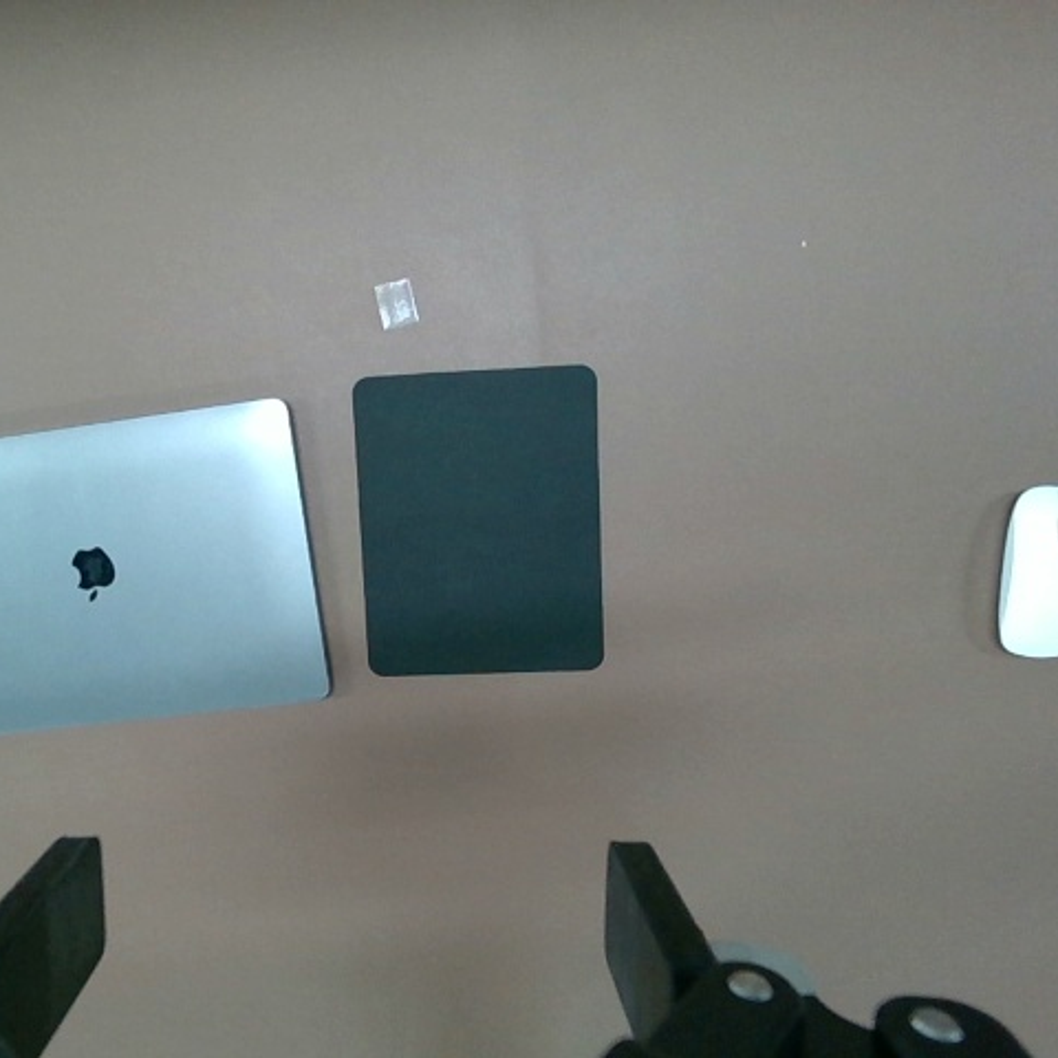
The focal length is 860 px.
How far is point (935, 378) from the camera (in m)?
0.552
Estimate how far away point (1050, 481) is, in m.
0.554
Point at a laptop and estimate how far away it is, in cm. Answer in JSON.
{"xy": [111, 571], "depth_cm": 60.3}
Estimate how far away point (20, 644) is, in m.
0.617
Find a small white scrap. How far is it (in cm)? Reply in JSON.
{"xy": [395, 296], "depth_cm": 57.4}
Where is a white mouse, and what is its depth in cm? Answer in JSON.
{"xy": [1056, 541], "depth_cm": 54.2}
